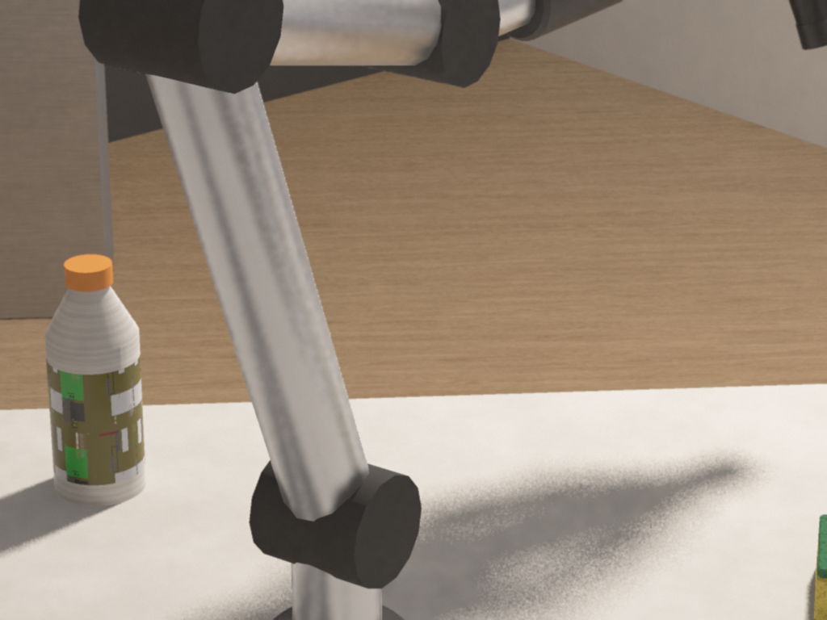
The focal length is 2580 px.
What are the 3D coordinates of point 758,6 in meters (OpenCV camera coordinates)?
(0.625, -0.551, 4.671)

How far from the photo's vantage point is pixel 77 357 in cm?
161.9

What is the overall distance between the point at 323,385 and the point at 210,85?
21.4 centimetres

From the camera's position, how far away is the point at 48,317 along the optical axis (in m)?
3.931

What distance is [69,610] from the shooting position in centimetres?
153.8

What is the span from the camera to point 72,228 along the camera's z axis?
3.875 m

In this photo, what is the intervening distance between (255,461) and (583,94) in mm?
3255

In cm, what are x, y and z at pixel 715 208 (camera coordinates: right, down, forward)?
(51.1, -17.1, 435.5)

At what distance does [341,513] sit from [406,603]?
182 mm

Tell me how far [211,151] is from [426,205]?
3.150 metres

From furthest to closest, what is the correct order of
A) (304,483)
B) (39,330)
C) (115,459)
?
1. (39,330)
2. (115,459)
3. (304,483)

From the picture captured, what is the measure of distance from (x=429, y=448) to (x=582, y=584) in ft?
0.680

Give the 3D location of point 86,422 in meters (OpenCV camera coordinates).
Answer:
(-0.207, 0.072, 1.637)

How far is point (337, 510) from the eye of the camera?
1381mm

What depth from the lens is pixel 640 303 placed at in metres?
3.985

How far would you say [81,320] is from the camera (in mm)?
1619

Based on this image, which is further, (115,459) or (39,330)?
(39,330)

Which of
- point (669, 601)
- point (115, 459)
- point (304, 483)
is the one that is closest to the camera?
point (304, 483)

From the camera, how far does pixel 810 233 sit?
4250mm

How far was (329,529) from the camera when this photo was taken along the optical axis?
138.2 cm

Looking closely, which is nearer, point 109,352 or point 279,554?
point 279,554

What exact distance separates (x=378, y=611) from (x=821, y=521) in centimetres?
30.1

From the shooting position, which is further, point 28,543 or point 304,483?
point 28,543
